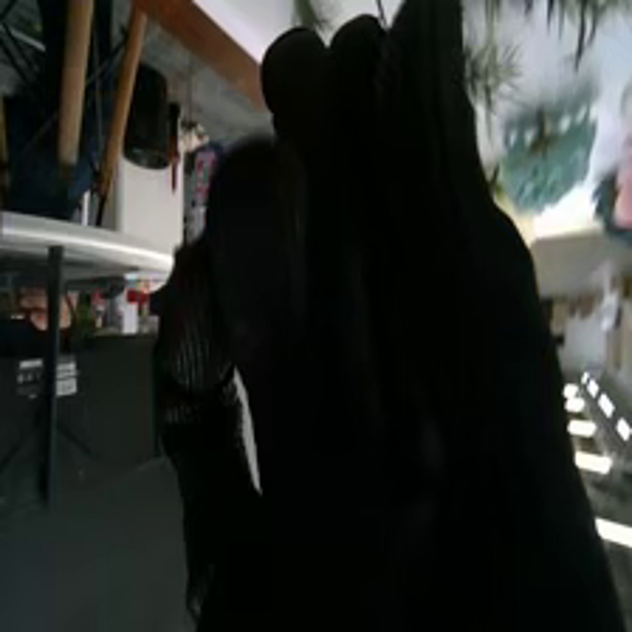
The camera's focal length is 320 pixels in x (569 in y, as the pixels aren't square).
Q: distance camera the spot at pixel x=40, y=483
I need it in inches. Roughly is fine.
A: Its depth is about 20 in.
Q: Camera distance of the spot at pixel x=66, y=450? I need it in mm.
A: Depth: 549 mm.
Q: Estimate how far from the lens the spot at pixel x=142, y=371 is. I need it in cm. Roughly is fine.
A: Around 65 cm.
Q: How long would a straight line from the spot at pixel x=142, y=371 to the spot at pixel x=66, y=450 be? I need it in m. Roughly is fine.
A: Around 0.14 m.
